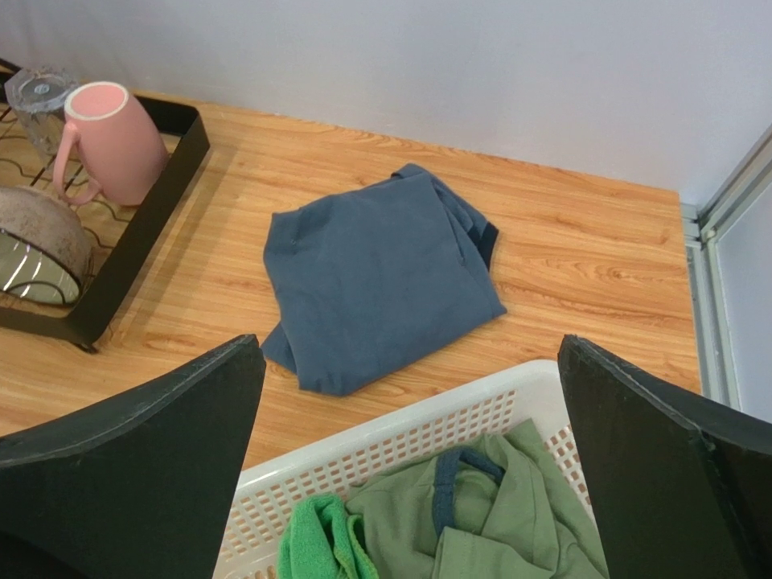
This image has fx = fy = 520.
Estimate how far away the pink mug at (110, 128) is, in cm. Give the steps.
Actual span ≈ 11.6 cm
Endpoints: (110, 198), (111, 82)
Span in the image = √((111 − 110)² + (198 − 82)²) = 116 px
Distance = focal length × actual span / span in the image = 520 × 11.6 / 116 = 52.0 cm
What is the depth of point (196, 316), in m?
0.519
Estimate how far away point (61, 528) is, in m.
0.066
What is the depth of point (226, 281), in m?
0.544
